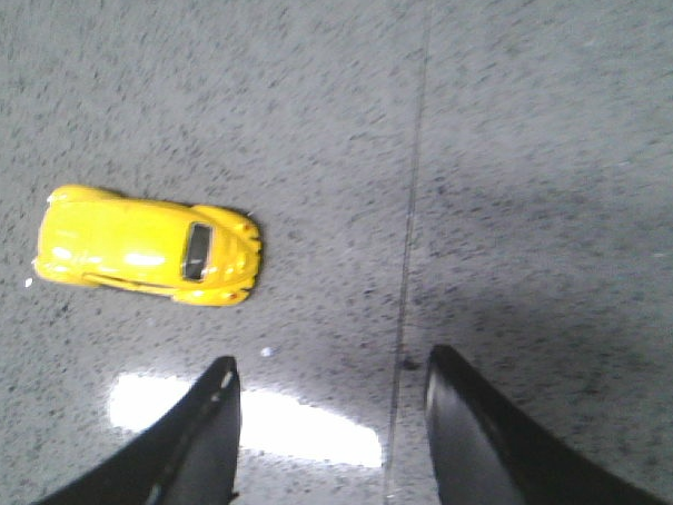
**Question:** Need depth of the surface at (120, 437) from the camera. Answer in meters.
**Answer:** roughly 0.262 m

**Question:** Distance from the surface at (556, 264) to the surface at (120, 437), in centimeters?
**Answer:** roughly 21.9 cm

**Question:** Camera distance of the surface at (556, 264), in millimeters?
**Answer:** roughly 253 mm

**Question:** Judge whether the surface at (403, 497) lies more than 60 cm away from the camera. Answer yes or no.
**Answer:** no

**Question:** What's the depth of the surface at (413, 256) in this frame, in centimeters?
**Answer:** roughly 26.1 cm

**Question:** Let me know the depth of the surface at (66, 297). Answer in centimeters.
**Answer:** roughly 27.7 cm

